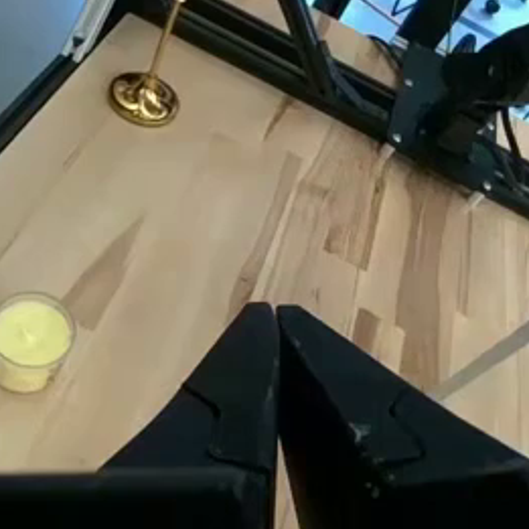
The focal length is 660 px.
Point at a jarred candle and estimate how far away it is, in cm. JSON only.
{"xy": [31, 333], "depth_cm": 39.8}
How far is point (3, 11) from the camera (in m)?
1.911
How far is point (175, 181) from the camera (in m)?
0.569
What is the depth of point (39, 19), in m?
1.949
